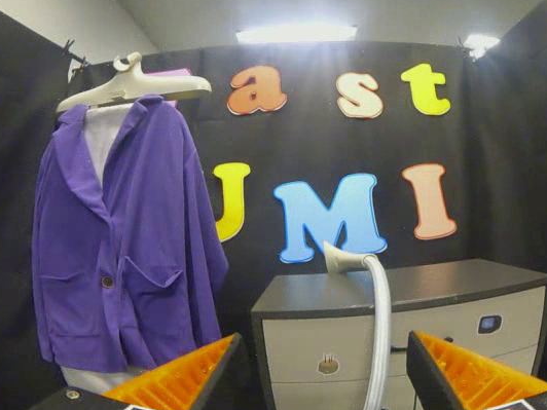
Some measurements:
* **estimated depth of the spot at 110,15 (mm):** 2196
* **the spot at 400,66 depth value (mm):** 1229
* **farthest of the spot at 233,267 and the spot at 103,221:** spot at 233,267
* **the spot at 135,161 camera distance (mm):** 575
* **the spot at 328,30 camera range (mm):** 2912
